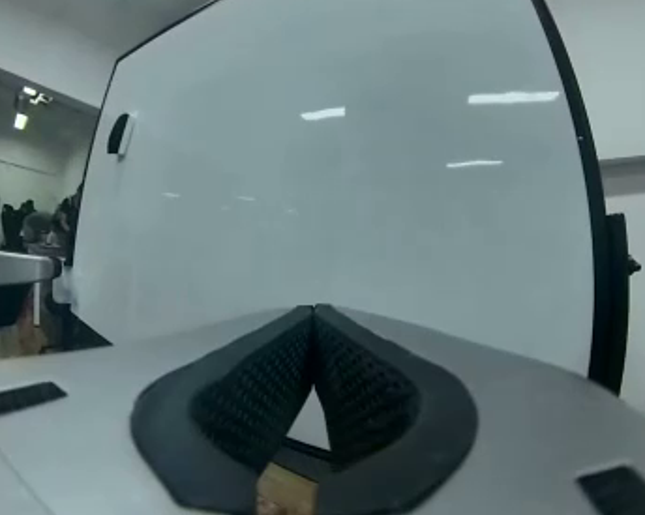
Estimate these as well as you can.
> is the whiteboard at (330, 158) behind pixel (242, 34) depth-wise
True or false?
False.
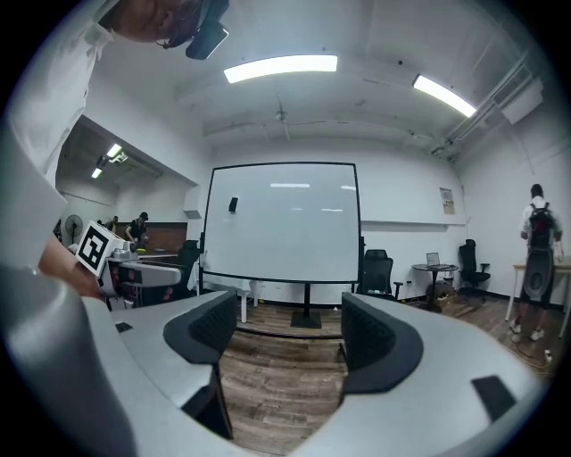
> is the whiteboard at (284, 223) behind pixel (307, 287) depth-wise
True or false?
False.
